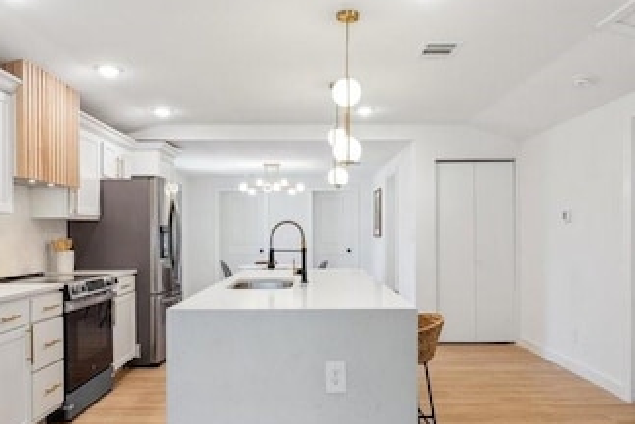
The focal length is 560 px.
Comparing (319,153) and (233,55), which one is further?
(319,153)

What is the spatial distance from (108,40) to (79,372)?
2.24m

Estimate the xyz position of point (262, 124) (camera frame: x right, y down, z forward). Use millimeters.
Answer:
(-594, -919, 6119)

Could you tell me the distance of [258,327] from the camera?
93.7 inches

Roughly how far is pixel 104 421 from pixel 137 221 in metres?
2.05

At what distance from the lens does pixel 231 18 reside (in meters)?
3.24

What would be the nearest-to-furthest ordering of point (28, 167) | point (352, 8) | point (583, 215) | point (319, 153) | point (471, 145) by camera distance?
point (352, 8)
point (28, 167)
point (583, 215)
point (471, 145)
point (319, 153)

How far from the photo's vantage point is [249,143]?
648 centimetres

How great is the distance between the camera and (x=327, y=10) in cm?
312

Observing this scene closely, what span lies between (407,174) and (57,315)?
14.7ft

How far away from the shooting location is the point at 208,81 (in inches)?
177

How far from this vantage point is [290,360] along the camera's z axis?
2370mm

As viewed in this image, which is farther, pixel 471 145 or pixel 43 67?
pixel 471 145

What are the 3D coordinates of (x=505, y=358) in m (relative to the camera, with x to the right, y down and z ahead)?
(1.87, 1.48, 5.56)

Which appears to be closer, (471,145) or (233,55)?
(233,55)

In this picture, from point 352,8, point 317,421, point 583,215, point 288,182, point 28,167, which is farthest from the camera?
point 288,182

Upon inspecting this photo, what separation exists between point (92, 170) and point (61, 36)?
72.8 inches

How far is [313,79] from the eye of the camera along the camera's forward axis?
4448mm

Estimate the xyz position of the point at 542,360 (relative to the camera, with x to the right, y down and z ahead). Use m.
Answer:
(2.21, 1.48, 5.50)

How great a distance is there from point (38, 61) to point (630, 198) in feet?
14.3

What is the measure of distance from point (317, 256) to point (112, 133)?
6.36m

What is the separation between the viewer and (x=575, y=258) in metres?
5.12

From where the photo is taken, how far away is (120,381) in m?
4.75
